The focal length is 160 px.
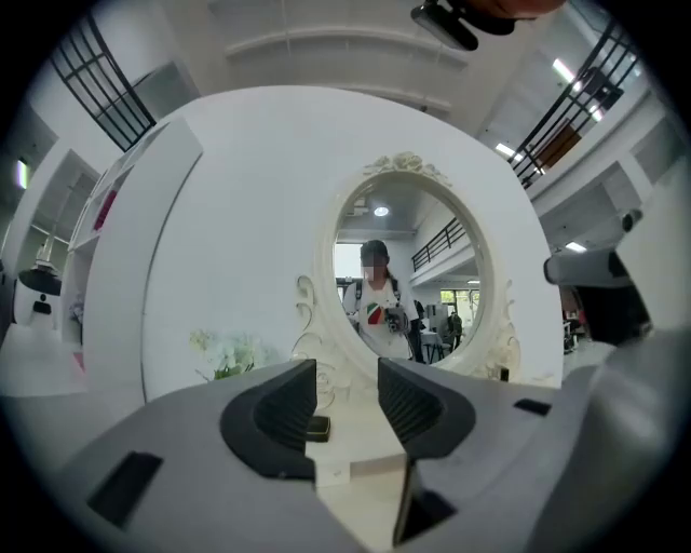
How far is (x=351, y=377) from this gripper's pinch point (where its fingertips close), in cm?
26.6

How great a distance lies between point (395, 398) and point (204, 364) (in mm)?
291

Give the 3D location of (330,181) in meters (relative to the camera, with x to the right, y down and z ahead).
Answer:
(-0.051, -0.303, 0.471)

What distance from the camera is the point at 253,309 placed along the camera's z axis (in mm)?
368

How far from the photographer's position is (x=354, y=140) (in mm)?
540

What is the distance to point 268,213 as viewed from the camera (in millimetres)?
442

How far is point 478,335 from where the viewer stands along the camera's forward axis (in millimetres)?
358

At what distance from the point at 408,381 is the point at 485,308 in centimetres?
48.3

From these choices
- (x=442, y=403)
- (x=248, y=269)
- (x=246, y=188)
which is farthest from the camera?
(x=246, y=188)

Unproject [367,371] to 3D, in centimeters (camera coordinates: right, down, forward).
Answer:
(4.3, 19.7, 31.4)

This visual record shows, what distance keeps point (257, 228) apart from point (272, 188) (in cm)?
15.7

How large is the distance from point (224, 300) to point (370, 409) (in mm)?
451

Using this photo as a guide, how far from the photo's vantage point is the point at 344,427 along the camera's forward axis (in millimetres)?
265

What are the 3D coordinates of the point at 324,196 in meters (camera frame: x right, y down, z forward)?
(-0.068, -0.244, 0.455)

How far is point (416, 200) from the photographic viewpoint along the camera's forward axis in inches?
19.70

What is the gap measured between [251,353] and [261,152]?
0.736 metres

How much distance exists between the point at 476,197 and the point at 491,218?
99mm

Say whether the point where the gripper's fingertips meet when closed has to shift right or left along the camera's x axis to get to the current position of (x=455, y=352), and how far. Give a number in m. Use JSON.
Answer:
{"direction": "right", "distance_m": 0.276}

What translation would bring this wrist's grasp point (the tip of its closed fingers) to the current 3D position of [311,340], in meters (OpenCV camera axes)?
(-0.085, 0.084, 0.226)

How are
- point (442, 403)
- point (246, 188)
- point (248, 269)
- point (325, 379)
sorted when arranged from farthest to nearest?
point (246, 188) > point (248, 269) > point (325, 379) > point (442, 403)

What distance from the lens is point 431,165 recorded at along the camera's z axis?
45.1 centimetres

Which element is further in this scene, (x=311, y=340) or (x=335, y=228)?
(x=335, y=228)

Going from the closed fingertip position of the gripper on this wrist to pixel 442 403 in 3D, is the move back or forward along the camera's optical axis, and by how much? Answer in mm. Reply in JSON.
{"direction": "back", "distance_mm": 59}

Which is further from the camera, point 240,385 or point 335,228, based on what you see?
point 335,228

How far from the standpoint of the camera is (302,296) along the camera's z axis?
0.360 m

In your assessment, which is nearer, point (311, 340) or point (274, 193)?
point (311, 340)

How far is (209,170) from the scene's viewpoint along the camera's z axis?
0.520m
